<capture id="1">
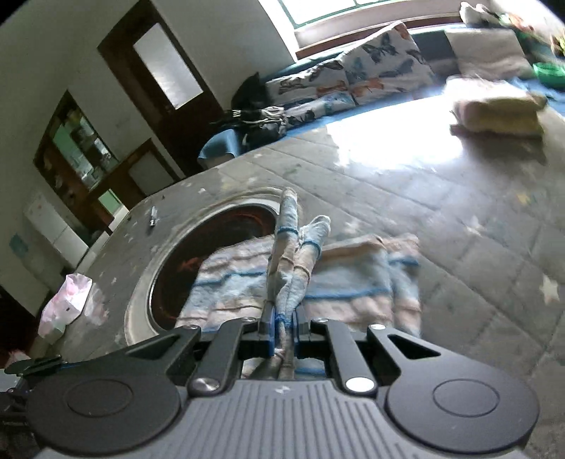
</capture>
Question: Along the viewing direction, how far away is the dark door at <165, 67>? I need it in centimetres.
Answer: about 209.6 cm

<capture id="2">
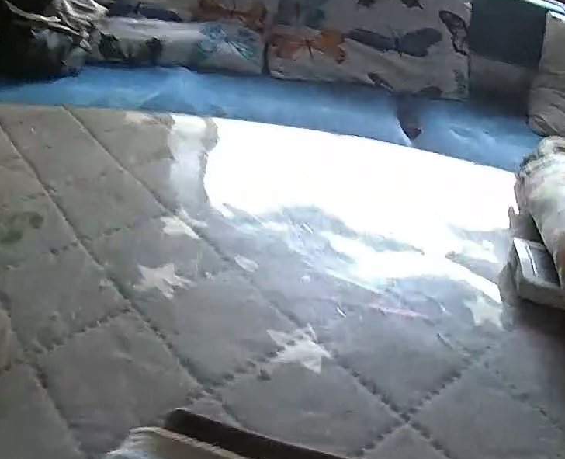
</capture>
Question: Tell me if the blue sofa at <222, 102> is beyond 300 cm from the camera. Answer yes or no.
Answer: no

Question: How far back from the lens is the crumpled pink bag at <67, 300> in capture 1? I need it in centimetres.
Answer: about 44.8 cm

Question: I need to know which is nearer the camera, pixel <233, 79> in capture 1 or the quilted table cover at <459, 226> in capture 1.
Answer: the quilted table cover at <459, 226> in capture 1

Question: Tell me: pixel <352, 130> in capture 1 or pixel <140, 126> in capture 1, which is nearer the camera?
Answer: pixel <352, 130> in capture 1

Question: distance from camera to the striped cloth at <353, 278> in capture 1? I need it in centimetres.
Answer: about 20.4 cm

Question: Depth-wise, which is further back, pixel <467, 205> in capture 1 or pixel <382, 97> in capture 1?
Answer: pixel <382, 97> in capture 1

